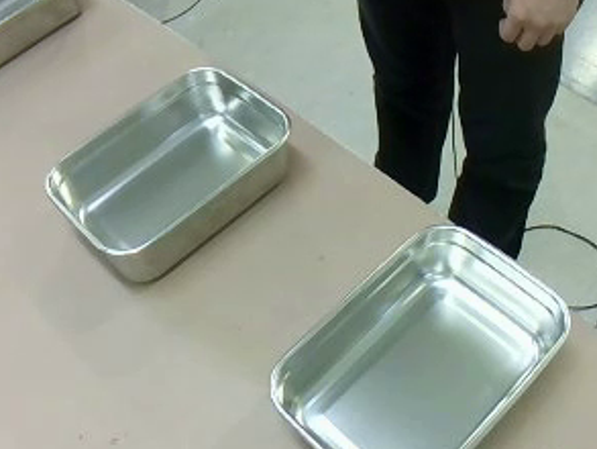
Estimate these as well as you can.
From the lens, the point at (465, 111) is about 1.135 m away.
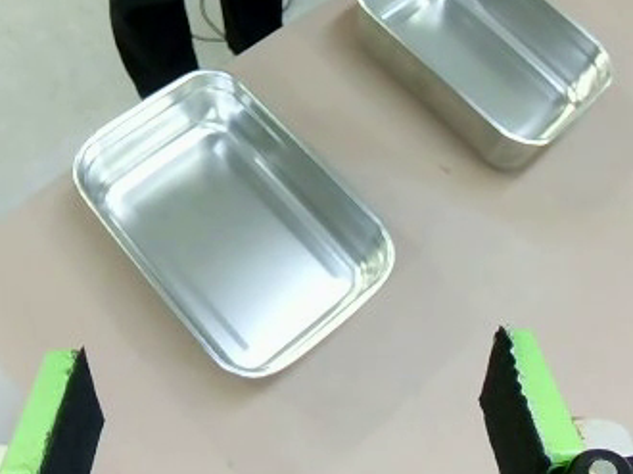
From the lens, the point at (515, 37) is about 0.538 m away.
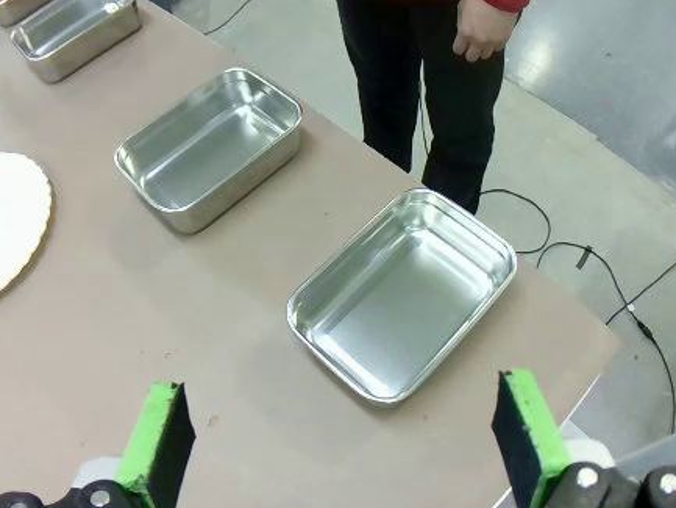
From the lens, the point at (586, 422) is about 1.280 m away.
